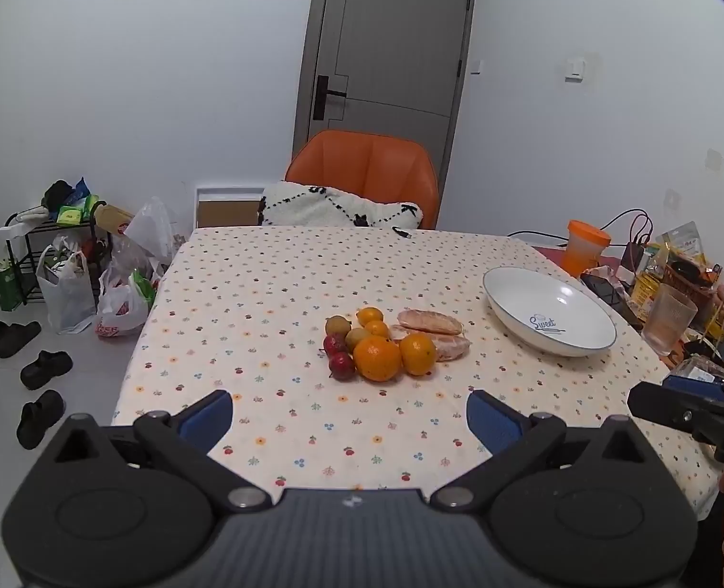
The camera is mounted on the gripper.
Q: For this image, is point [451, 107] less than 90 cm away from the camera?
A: no
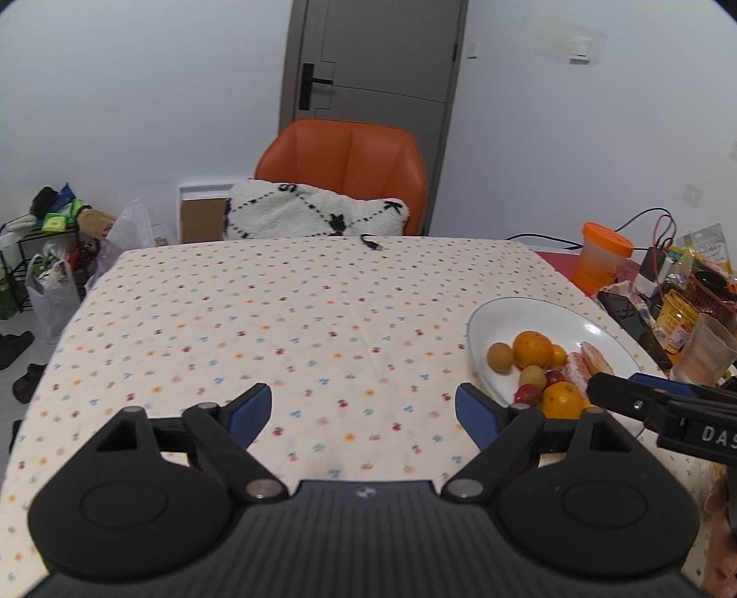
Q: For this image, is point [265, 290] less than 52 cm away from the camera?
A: yes
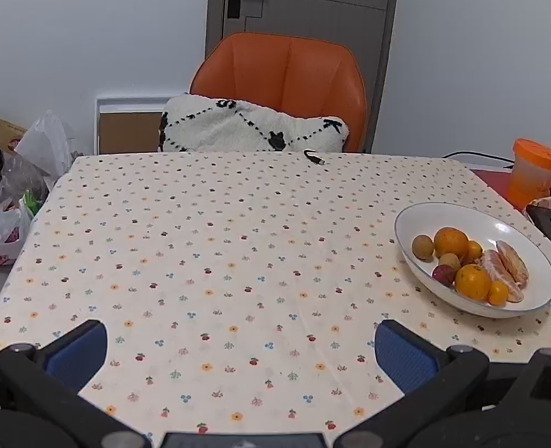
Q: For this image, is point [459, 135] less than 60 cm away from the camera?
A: no
